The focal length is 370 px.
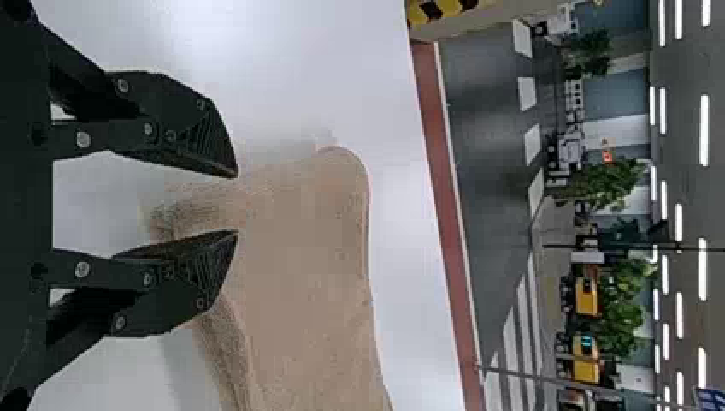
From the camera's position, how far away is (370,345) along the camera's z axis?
1.236 feet

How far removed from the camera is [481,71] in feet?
13.517

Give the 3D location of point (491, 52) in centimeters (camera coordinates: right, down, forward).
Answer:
(160.0, -188.3, 457.6)

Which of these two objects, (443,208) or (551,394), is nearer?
(443,208)

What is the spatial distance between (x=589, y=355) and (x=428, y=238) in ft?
26.986

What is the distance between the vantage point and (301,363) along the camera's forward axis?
314mm

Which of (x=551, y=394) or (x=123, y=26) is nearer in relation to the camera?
(x=123, y=26)

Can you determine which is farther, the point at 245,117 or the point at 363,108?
the point at 363,108

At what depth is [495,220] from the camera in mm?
4270

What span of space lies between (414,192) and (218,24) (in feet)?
1.098

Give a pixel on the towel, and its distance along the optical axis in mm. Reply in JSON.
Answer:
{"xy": [300, 257], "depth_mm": 318}

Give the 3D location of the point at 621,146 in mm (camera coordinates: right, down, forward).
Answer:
(9196, -2042, 13035)

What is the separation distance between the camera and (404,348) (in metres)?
0.491

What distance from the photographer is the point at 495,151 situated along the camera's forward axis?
14.569 feet

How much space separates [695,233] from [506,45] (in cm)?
602.8

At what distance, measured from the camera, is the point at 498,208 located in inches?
175.44

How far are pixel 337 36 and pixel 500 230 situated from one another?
4.422 metres

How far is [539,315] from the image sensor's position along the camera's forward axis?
6453 millimetres
